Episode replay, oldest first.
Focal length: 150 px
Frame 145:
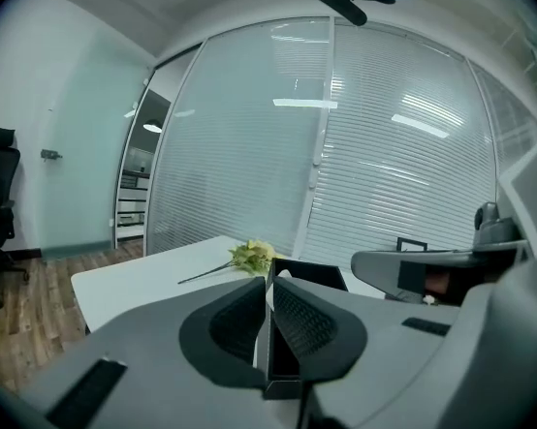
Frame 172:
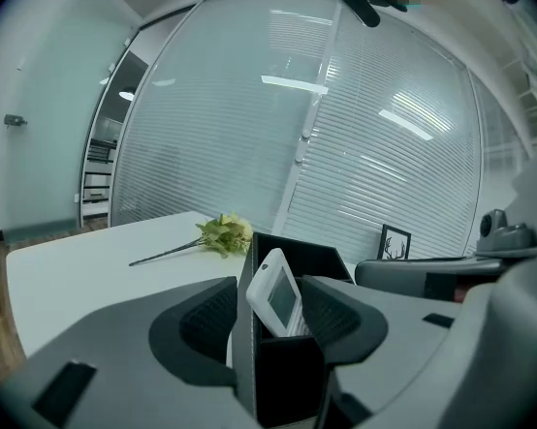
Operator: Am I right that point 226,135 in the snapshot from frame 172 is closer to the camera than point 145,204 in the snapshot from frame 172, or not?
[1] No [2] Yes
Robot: [2] Yes
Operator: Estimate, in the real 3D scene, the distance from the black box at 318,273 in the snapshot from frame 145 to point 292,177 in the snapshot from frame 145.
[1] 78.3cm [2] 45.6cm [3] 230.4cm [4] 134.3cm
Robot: [2] 45.6cm
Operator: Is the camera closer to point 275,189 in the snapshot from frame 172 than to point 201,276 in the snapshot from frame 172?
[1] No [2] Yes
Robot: [1] No
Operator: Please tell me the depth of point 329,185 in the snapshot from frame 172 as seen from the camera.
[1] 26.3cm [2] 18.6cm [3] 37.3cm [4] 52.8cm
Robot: [4] 52.8cm
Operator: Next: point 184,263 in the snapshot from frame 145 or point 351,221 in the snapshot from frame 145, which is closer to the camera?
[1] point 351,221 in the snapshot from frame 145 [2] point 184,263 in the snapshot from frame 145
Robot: [2] point 184,263 in the snapshot from frame 145
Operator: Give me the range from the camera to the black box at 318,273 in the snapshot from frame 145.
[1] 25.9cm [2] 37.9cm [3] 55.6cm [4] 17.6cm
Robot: [1] 25.9cm
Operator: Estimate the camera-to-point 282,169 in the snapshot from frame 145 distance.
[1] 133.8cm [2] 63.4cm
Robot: [2] 63.4cm
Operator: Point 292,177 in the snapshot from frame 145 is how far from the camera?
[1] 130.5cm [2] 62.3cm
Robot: [2] 62.3cm
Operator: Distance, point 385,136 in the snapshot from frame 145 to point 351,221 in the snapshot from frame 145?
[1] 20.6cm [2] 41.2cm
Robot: [2] 41.2cm
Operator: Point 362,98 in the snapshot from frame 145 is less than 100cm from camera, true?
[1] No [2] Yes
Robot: [2] Yes
